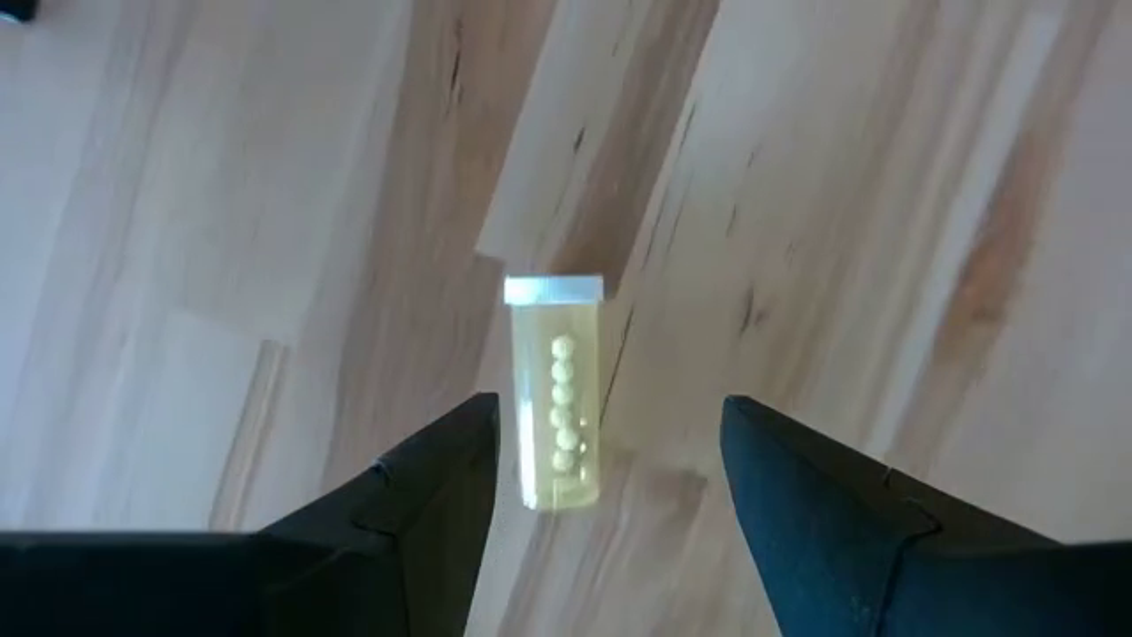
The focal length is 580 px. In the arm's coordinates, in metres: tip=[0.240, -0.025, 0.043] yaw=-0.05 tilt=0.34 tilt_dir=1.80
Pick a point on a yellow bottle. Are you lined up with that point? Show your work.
Yellow bottle: at (558, 397)
Going straight down, the gripper lands at: (625, 385)
Offset right in the image ≈ -0.019 m
Offset up in the image ≈ -0.003 m
Image right, in the arm's axes = (cos(yaw), sin(yaw)) = (cos(-0.05), sin(-0.05)) = (0.999, -0.050)
Image up, in the arm's axes = (-sin(yaw), cos(yaw)) = (0.050, 0.999)
Move = offset right × image right + offset up × image up = -0.019 × (0.999, -0.050) + (-0.003) × (0.050, 0.999) = (-0.019, -0.002) m
Target = tip + move = (0.240, -0.025) + (-0.019, -0.002) = (0.221, -0.027) m
Distance to move = √((-0.019)² + (-0.002)²) = 0.019 m
Lined up (within 0.02 m)? 0.019 < 0.02, so yes
